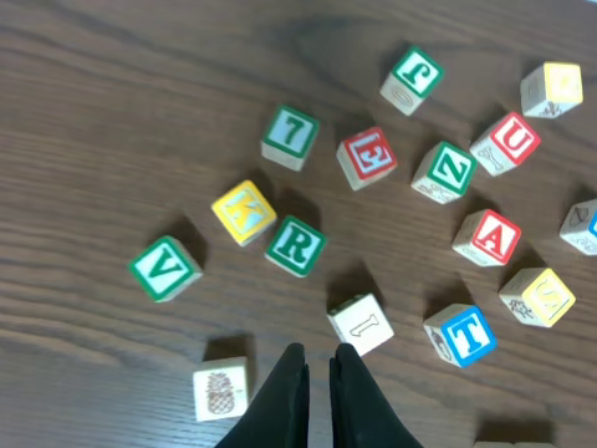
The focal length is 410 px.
How wide is the plain cube located at x=358, y=321, so I know how far to open the claw? Answer in a sentence.
I'd put it at 1.3 in.
Give your best guess for how wide the yellow-faced cube located at x=245, y=213 is. Tell me briefly.
Best guess: 1.2 in.
Judging from the image, how far is the yellow-faced cube located at x=245, y=213 from the plain cube located at x=358, y=321? Tell me briefly.
About 3.9 in.
